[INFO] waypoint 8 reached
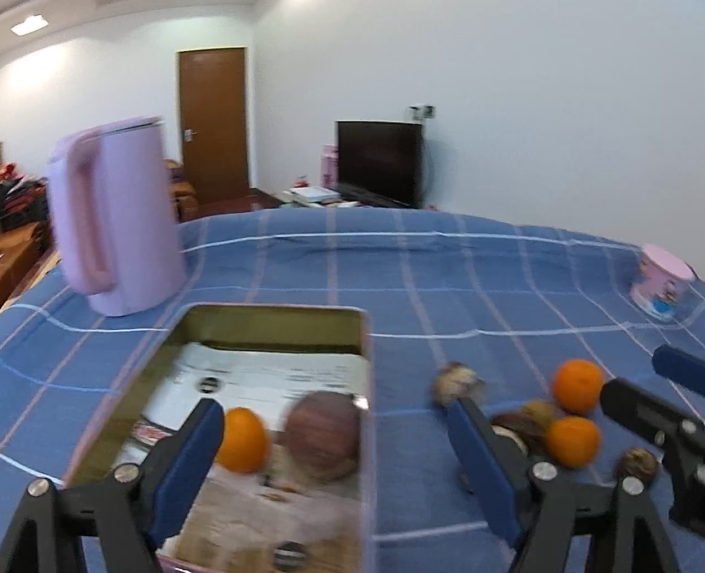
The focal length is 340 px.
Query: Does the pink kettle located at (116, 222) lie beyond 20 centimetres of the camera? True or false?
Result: True.
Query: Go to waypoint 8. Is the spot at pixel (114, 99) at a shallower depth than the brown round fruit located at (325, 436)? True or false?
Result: False.
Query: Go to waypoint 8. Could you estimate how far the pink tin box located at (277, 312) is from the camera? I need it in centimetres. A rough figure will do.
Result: 26 centimetres.
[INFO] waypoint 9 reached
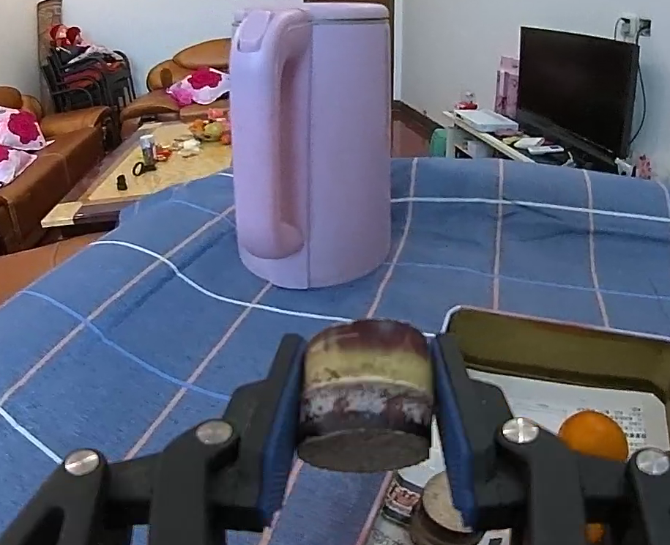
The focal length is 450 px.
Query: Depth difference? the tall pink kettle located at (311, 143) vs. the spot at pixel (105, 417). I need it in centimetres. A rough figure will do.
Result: 7 centimetres.
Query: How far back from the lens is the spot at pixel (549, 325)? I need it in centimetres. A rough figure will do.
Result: 24 centimetres.
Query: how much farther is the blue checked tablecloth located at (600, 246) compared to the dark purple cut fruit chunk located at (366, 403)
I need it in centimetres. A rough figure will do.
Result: 27 centimetres.
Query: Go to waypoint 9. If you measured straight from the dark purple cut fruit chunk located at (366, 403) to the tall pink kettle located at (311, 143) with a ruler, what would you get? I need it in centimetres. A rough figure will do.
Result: 24 centimetres.
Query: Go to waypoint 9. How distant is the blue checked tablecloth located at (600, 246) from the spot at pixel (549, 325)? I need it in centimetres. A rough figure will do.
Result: 18 centimetres.
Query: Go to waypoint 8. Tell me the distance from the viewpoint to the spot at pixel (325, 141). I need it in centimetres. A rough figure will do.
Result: 257 centimetres.
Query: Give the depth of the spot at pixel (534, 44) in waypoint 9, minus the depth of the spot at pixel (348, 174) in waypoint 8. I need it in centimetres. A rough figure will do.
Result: -38 centimetres.
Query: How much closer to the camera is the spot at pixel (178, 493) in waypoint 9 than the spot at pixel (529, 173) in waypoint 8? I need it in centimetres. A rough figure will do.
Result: 116 centimetres.
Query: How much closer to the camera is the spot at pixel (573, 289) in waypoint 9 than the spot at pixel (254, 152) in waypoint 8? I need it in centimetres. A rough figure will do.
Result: 377 centimetres.
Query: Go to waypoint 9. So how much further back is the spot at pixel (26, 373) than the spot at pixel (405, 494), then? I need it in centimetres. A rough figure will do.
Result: 4 centimetres.
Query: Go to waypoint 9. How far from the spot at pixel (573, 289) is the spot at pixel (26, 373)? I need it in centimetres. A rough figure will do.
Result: 41 centimetres.
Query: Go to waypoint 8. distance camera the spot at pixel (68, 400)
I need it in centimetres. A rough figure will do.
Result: 20 centimetres.
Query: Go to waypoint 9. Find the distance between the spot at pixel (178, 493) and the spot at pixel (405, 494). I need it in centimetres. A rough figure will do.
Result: 15 centimetres.
